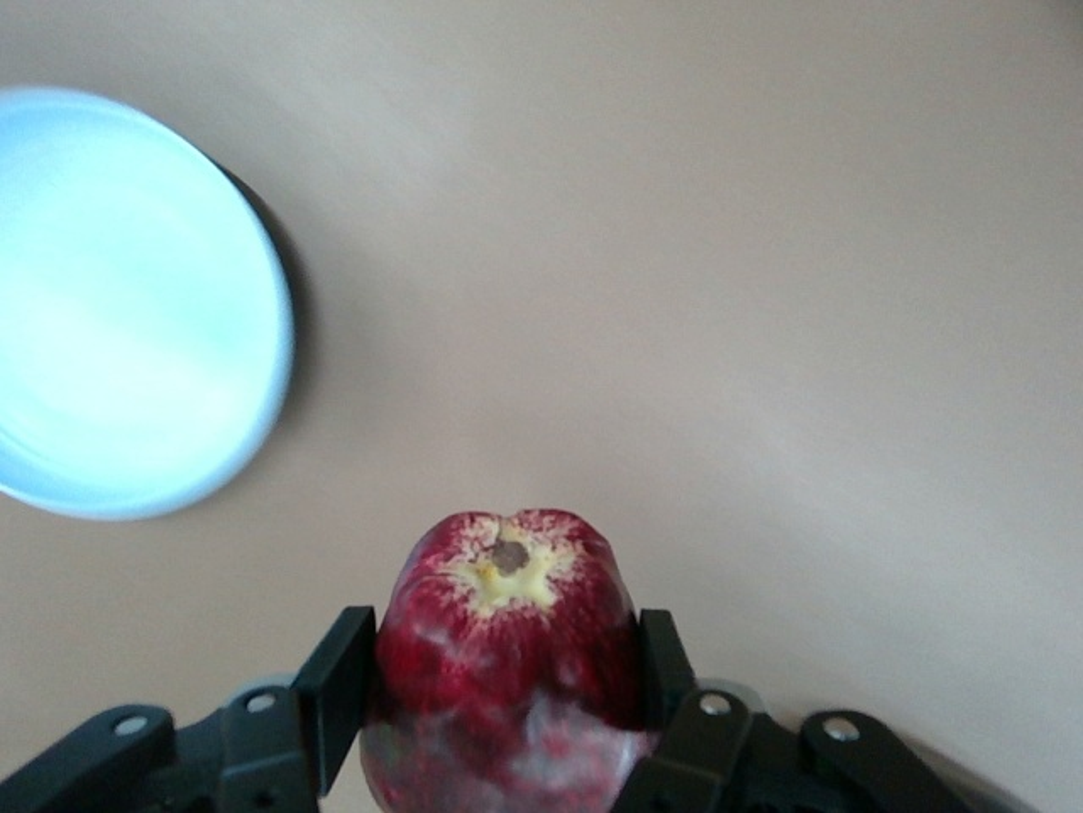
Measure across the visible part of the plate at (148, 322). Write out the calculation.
Physical span: about 20.0 cm
Edges: (146, 116), (146, 515)
Apparent span = 515 - 116 = 399 px
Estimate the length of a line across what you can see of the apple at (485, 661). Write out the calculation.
Physical span: about 5.7 cm
Edges: (376, 661), (638, 661)
Apparent span = 638 - 376 = 262 px
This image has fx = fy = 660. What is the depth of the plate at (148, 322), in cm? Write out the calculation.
Distance = focal length * physical span / apparent span = 660 * 20.0 / 399 = 33.1 cm
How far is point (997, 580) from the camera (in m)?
0.383
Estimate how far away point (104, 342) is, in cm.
33.8
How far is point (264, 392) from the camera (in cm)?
33.6
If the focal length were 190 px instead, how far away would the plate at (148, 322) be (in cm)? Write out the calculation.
Distance = focal length * physical span / apparent span = 190 * 20.0 / 399 = 9.5 cm
